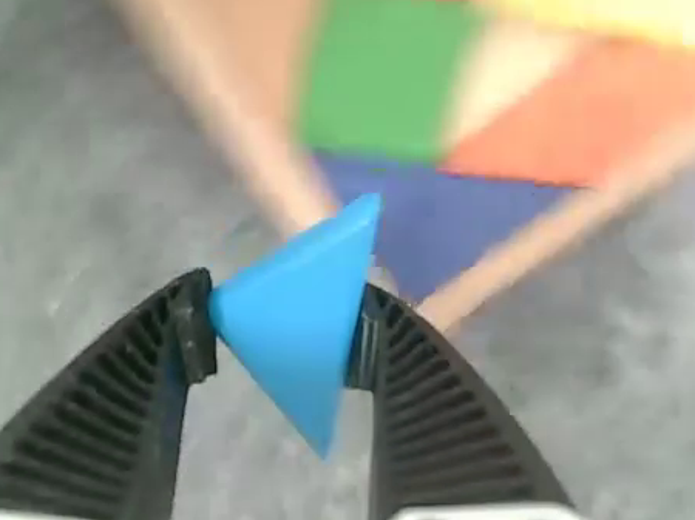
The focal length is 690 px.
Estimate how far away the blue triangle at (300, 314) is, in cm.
11.7
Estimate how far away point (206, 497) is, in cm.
18.0
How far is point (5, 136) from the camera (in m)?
0.152
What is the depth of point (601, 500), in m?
0.195
